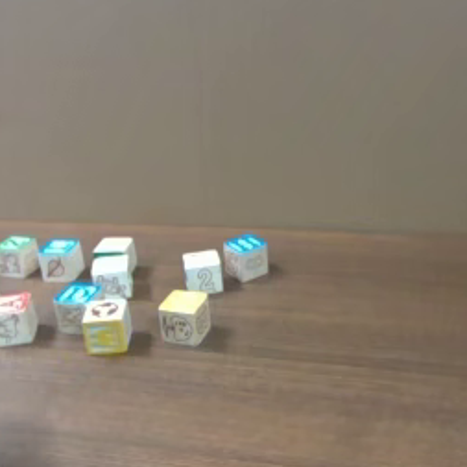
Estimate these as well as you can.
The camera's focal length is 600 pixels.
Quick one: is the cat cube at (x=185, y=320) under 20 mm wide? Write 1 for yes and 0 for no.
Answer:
0
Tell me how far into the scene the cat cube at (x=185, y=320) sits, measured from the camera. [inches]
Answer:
17.6 in
